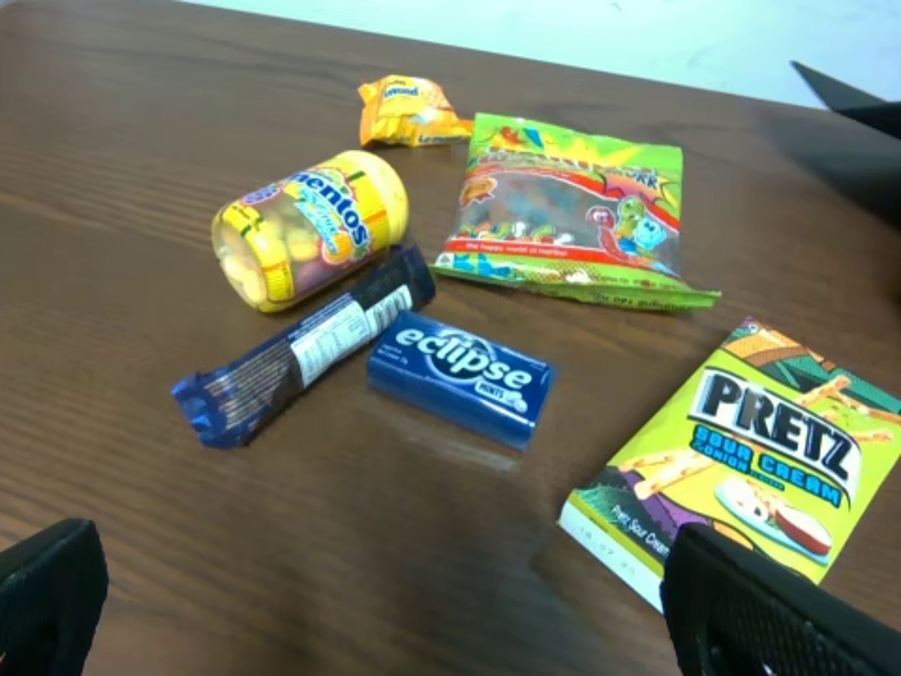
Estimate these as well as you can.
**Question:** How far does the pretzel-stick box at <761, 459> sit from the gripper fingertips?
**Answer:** approx. 19.8 cm

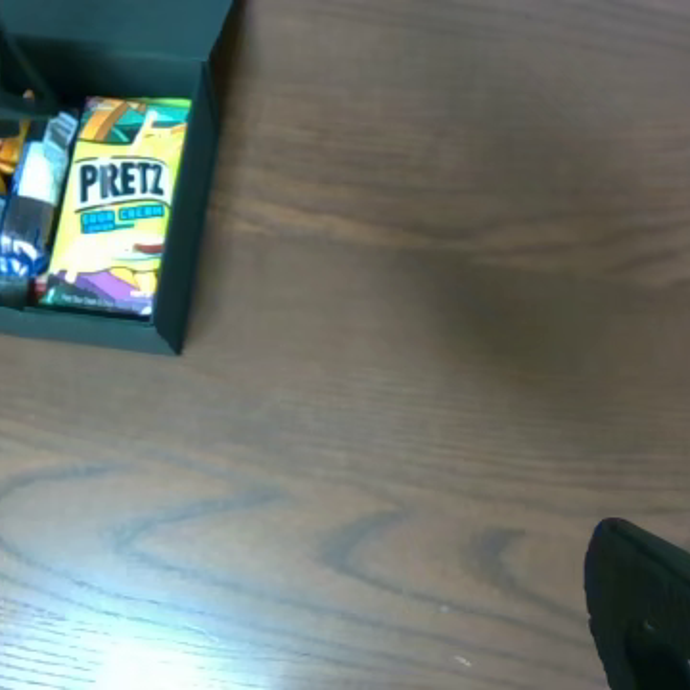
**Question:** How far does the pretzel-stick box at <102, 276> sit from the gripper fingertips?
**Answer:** approx. 31.8 cm

